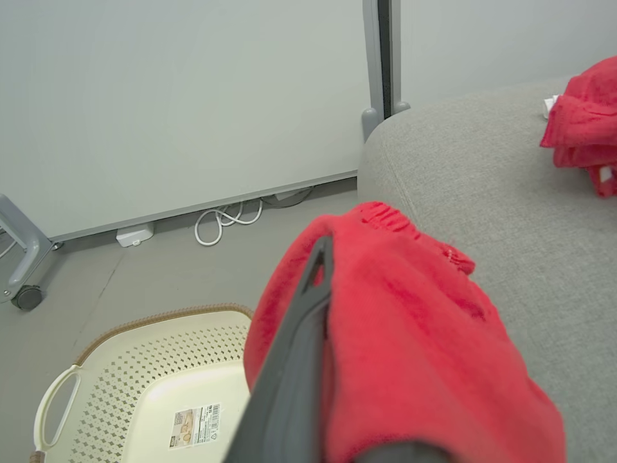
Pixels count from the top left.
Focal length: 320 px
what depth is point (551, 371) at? approx. 16.8 cm
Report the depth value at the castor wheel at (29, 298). approx. 84.3 cm
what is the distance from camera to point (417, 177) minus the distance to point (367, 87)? approx. -38.1 cm
